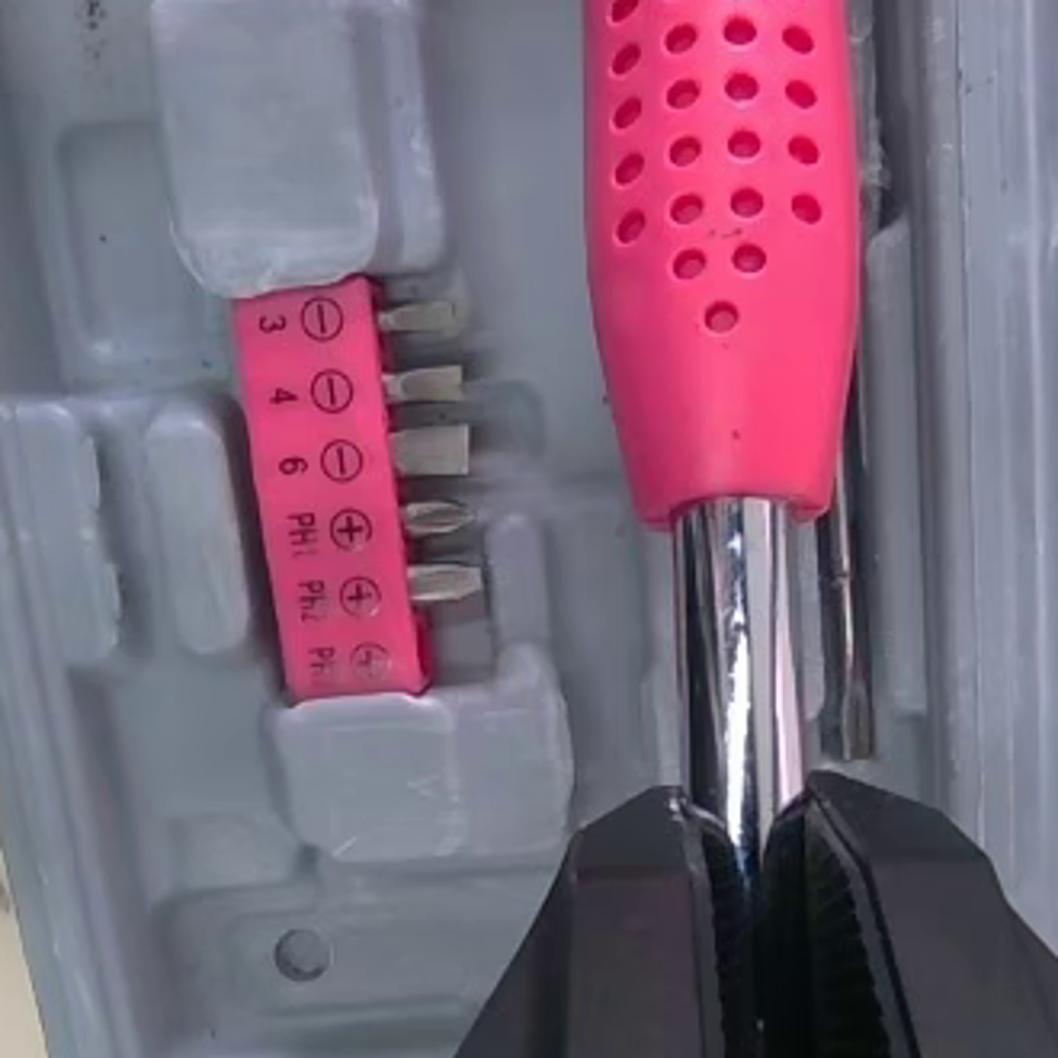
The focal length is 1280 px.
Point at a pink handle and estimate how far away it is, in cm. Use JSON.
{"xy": [722, 213], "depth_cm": 9.8}
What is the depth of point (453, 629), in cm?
15.0
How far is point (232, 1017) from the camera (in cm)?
16.2
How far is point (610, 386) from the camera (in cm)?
10.3
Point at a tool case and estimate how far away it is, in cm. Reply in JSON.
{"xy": [280, 886], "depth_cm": 15.7}
